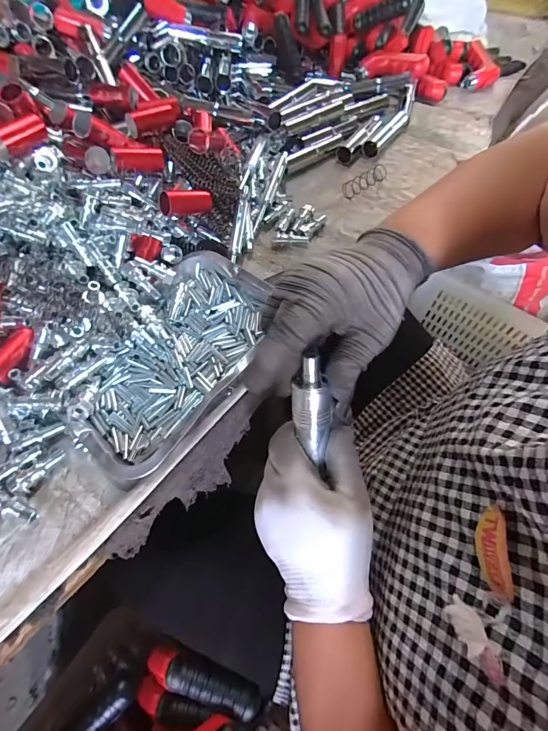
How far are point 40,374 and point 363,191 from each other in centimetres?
51.1

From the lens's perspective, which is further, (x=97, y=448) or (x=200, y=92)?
(x=200, y=92)

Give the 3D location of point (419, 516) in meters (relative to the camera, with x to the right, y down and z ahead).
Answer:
(0.094, 0.097, 0.234)

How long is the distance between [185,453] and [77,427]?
0.352ft

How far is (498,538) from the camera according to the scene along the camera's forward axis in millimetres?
179

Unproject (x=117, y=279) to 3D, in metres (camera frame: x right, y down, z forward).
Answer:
(-0.182, -0.101, 0.411)

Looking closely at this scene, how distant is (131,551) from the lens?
1.096ft

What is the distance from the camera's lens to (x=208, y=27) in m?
0.638

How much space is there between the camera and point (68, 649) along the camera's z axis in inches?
30.52

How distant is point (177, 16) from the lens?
620 mm

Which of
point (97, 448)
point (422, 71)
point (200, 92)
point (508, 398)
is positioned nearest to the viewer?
point (508, 398)

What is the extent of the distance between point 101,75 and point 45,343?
480 millimetres

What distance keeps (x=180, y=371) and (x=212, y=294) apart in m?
0.115

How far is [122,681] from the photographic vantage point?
415 mm

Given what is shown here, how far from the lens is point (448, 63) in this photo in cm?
75.1

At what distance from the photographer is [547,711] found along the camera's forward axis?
14.1cm

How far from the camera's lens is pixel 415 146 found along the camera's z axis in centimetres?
62.9

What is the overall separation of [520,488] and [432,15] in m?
1.101

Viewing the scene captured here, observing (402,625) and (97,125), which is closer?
(402,625)

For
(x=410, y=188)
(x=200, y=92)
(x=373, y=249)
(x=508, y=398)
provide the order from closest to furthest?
(x=508, y=398)
(x=373, y=249)
(x=410, y=188)
(x=200, y=92)

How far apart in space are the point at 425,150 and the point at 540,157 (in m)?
0.408

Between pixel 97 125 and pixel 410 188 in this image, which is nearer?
pixel 97 125

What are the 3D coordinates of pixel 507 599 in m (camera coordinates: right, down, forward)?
(0.109, 0.109, 0.172)
